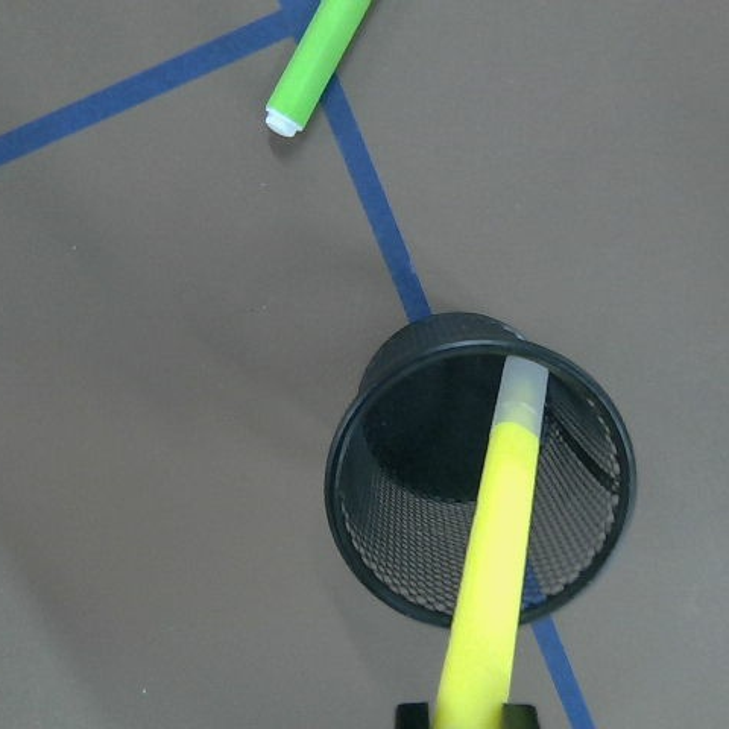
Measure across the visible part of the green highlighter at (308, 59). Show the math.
Actual span ≈ 1.5 cm
Edges: (295, 52), (333, 72)
Span in the image = √((333 - 295)² + (72 - 52)²) = 43 px
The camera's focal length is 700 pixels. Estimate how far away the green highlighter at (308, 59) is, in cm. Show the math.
Distance from the camera = focal length · actual span / span in the image = 700 · 1.5 / 43 = 24.4 cm
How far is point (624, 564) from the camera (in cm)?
31.4
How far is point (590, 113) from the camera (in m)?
0.275
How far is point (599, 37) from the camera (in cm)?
27.0
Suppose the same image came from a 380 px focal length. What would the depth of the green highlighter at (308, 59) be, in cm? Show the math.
Distance from the camera = focal length · actual span / span in the image = 380 · 1.5 / 43 = 13.3 cm
